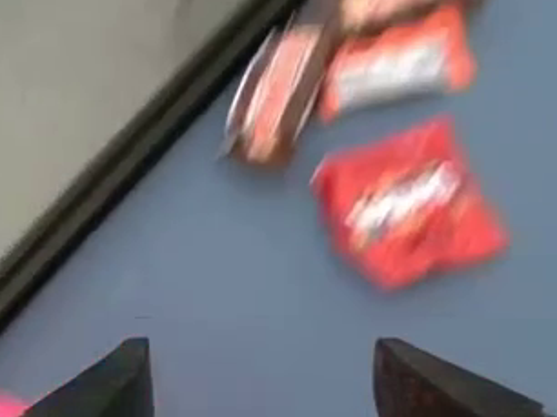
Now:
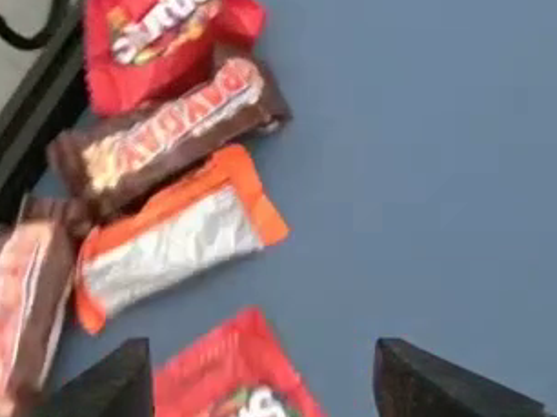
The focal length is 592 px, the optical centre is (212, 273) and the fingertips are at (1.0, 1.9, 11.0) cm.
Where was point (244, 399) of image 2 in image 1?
[435, 164]
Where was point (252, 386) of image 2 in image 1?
[440, 160]
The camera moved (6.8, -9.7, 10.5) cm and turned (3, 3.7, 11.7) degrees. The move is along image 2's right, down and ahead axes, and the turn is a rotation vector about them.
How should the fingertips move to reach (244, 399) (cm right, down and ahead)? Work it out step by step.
Match in image 1: (435, 164)
Lens distortion: small
Without the rotation = (435, 164) rotated by (-3, -3.7, -11.7) degrees = (368, 160)
Shift in y = 160 - 399 = -239 px
Pixels from centre = 160 - 273 = -113 px
Depth = (focal length · move down - pixels from centre · move ahead) / shift = (592 · (-9.7) - (-113) · 10.5) / (-239) = (-5742.4 - (-1186.5)) / (-239) = -4555.9 / (-239) = 19.1 cm
Right of the camera = (x - centre x) · depth / focal length = (244 - 212) · 19.1 / 592 = 1.0 cm
Down from the camera = (y - centre y) · depth / focal length = (399 - 273) · 19.1 / 592 = 4.1 cm
From the fingertips = (right, down, depth) - fingertips = (1.0, 4.1, 19.1) - (1.0, 1.9, 11.0) = (0.0, 2.2, 8.1) cm
Between the fingers? no
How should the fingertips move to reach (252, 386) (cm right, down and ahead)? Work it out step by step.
Match in image 1: (440, 160)
Lens distortion: small
Without the rotation = (440, 160) rotated by (-3, -3.7, -11.7) degrees = (372, 155)
Shift in y = 155 - 386 = -231 px
Pixels from centre = 155 - 273 = -118 px
Depth = (focal length · move down - pixels from centre · move ahead) / shift = (592 · (-9.7) - (-118) · 10.5) / (-231) = (-5742.4 - (-1239)) / (-231) = -4503.4 / (-231) = 19.5 cm
Right of the camera = (x - centre x) · depth / focal length = (252 - 212) · 19.5 / 592 = 1.3 cm
Down from the camera = (y - centre y) · depth / focal length = (386 - 273) · 19.5 / 592 = 3.7 cm
From the fingertips = (right, down, depth) - fingertips = (1.3, 3.7, 19.5) - (1.0, 1.9, 11.0) = (0.3, 1.8, 8.5) cm
Between the fingers? no
